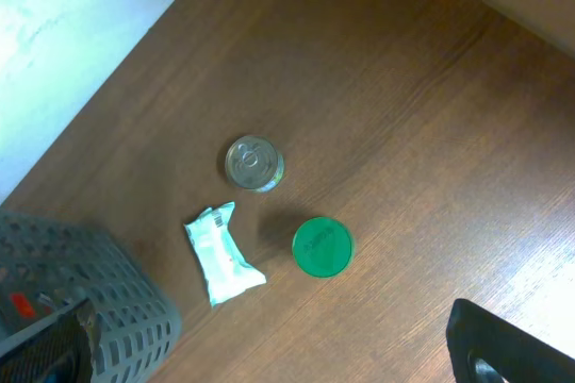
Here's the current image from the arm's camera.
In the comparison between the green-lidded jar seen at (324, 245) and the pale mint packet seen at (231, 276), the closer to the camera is the green-lidded jar.
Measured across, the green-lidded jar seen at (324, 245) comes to 67 millimetres.
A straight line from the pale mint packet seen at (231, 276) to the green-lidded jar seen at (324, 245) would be 145 millimetres long.
